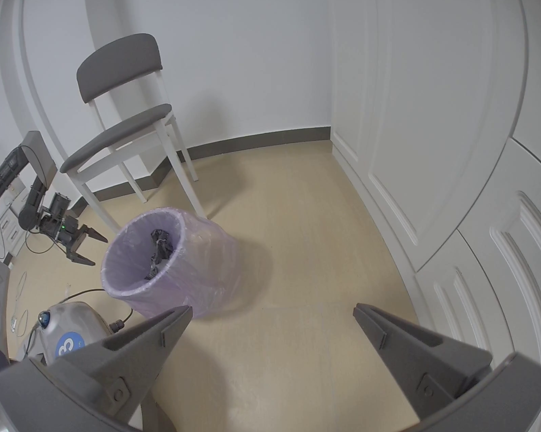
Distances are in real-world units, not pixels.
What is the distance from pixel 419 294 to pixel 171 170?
1.404 m

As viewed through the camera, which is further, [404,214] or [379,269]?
[379,269]

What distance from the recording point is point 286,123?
1.024 m

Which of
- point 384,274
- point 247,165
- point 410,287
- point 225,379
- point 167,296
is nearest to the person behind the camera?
point 167,296

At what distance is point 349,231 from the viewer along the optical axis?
22.60 inches

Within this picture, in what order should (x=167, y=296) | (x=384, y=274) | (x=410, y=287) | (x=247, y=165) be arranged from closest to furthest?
(x=167, y=296)
(x=410, y=287)
(x=384, y=274)
(x=247, y=165)

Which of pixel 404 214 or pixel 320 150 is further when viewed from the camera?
pixel 320 150

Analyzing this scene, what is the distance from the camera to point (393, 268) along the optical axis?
0.453 meters

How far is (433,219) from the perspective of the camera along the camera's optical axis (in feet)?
0.943

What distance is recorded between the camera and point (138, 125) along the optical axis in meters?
0.373

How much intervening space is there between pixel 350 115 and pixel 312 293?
0.664 m

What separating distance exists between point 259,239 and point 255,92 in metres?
0.835

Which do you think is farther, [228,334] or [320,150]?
[320,150]

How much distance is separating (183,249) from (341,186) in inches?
26.82

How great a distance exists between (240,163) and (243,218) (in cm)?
46.0

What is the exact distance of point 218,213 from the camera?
2.368 ft

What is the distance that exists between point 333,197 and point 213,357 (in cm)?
68.8

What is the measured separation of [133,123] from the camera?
371 millimetres

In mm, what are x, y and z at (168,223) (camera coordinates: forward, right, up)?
(409, -258, -18)

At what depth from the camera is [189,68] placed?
0.746 meters

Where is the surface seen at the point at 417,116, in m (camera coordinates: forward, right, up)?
(0.280, 0.314, 0.216)

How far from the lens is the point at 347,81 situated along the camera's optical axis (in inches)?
21.61

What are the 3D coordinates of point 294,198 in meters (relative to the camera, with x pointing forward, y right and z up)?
(0.731, 0.099, 0.075)
